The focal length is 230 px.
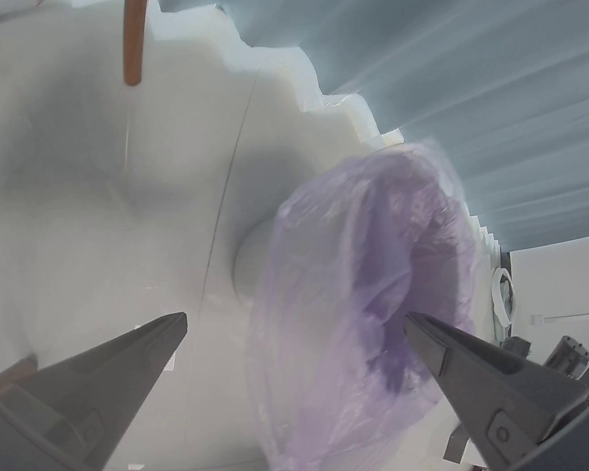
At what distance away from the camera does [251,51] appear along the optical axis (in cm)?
40.9

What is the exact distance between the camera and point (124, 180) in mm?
267

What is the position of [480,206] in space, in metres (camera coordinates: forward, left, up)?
(0.970, -0.923, 0.116)

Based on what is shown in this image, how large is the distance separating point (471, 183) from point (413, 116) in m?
0.519

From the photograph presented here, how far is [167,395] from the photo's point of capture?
265mm

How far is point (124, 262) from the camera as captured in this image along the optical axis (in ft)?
0.864

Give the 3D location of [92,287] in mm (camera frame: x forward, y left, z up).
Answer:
(237, 251, -74)

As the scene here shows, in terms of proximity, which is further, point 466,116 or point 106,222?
point 466,116

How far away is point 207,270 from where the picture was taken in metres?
0.324

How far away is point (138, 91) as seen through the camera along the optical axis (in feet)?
0.910

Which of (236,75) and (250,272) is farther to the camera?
(236,75)

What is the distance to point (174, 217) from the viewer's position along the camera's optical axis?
0.997 ft

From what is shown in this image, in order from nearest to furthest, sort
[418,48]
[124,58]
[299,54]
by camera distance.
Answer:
[124,58] < [418,48] < [299,54]

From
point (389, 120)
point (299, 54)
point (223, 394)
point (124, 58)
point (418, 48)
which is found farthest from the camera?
point (389, 120)

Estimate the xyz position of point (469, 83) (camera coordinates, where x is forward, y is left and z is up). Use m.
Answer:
(0.385, -0.404, 0.332)

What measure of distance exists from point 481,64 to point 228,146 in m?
0.564

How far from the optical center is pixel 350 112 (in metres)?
0.592

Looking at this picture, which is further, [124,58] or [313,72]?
[313,72]

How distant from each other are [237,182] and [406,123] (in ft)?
1.656

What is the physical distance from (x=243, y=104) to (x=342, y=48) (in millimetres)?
252

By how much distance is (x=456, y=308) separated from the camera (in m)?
0.231

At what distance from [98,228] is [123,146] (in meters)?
0.119

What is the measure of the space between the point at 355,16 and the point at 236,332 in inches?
23.87
